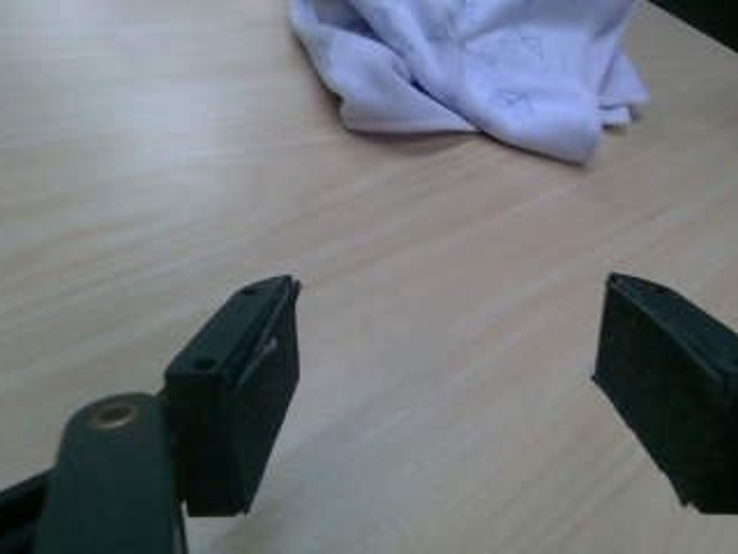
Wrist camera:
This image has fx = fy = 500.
Operator: The spot at pixel [217, 181] — depth? I need it in centimetres.
Robot: 22.1 cm.
Operator: Where along the depth axis is the spot at pixel [144, 347], counting from the camera? I need it in centimetres.
Robot: 16.5 cm.
Operator: Give me the range from the camera to the spot at pixel [146, 213]. I need it in centimetres.
Robot: 20.1 cm.
Operator: The spot at pixel [531, 86] or the spot at pixel [434, 474]: which one is nearer the camera?
Robot: The spot at pixel [434, 474].
Operator: Find the distance between the spot at pixel [457, 375] and the camera. I need it in centimetres.
Robot: 18.0 cm.
Operator: How far off is the spot at pixel [413, 45] from whoever took this picture? I need it in centimetres.
Robot: 28.5 cm.
Operator: How distant is the spot at pixel [144, 347] from the spot at pixel [457, 375]? I need it in centimetres.
Robot: 10.6 cm.
